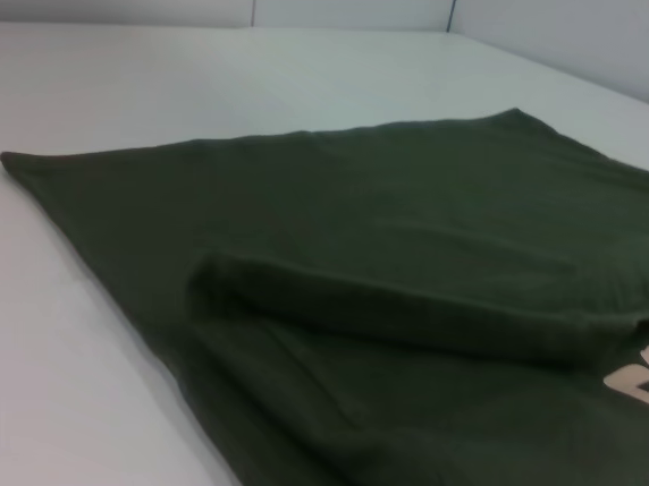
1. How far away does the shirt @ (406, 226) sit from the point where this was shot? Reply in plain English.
The depth is 46 cm.
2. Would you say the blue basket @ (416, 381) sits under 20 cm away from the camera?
This image doesn't seem to have a blue basket in it.
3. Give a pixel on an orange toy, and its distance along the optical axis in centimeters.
The camera can't see the orange toy from here.
